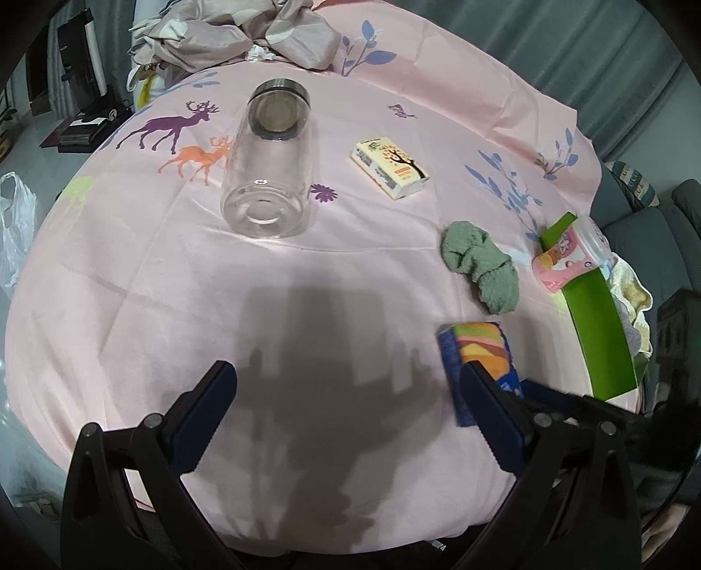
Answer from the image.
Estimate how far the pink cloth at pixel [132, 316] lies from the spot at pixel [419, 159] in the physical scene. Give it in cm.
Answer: approx. 34.5 centimeters
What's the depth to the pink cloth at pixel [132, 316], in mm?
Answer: approx. 121 millimeters
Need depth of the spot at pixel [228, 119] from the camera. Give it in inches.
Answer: approx. 9.2 inches
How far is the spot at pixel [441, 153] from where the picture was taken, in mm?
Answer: approx. 349 millimeters
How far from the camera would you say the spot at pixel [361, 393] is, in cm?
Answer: approx. 15.4 centimeters
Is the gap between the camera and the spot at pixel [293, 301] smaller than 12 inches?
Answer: yes
